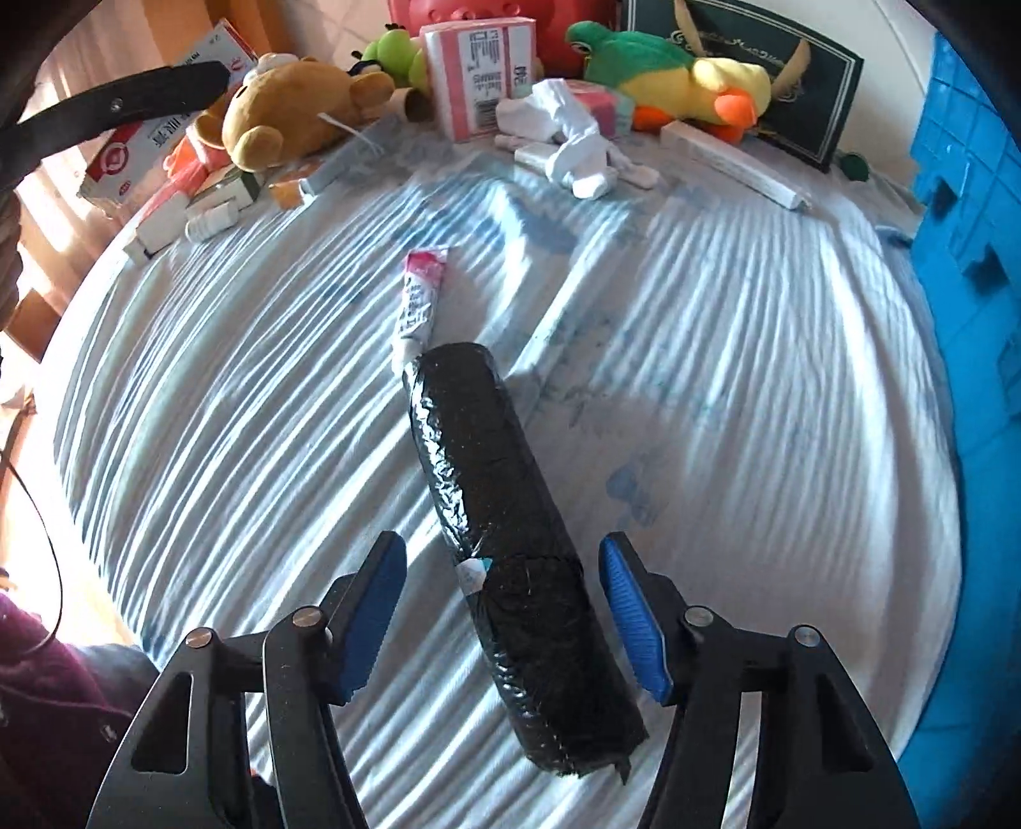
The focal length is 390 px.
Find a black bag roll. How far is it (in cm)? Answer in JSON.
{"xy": [575, 718], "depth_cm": 7.9}
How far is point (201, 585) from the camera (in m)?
0.133
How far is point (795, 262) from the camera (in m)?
0.189
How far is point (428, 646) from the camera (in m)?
0.122
